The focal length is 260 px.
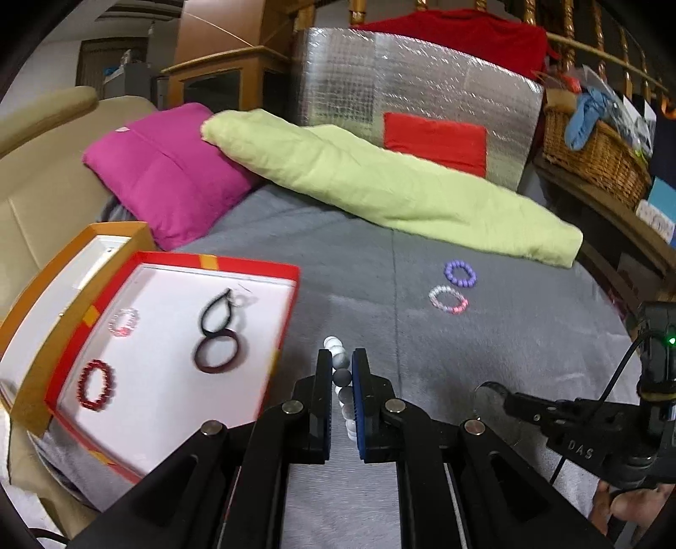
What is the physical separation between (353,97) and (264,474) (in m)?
1.096

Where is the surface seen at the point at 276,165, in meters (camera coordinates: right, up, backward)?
(-0.111, 0.224, -0.420)

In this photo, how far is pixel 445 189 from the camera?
0.460 meters

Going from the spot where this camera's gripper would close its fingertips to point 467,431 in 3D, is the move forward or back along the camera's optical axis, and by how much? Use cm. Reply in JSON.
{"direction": "back", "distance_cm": 7.2}

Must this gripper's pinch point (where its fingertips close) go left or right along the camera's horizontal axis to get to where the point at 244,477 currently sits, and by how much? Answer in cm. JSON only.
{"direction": "left", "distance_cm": 2.1}

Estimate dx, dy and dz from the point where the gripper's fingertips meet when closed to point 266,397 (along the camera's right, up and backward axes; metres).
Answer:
(-0.058, -0.052, -0.062)

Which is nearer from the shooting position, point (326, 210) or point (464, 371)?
point (464, 371)

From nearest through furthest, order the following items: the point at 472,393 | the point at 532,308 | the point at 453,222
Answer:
the point at 472,393, the point at 532,308, the point at 453,222

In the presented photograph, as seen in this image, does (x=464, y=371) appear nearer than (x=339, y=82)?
Yes

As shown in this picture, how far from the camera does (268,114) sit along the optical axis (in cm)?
45.9

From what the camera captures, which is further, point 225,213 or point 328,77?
point 328,77

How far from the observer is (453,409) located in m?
0.209

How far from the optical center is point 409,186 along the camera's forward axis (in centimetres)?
44.2

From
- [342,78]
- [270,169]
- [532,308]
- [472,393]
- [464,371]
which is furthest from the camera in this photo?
[342,78]

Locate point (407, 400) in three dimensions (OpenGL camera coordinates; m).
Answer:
(0.064, -0.101, -0.216)

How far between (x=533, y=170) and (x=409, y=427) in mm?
1275

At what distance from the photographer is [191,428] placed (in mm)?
171

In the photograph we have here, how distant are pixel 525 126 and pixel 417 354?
1.072 m

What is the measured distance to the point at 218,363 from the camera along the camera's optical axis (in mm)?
220

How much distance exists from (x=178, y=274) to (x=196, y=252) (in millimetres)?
50

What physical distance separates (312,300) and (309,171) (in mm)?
257

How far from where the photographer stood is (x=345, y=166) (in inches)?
16.89

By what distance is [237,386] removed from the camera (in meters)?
0.208

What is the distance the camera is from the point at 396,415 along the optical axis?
0.069 m

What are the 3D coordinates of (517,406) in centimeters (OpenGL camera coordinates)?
(14.6, -9.4, -15.7)

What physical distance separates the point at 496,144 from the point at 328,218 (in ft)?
2.793

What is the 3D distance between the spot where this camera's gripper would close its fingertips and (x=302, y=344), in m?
0.130
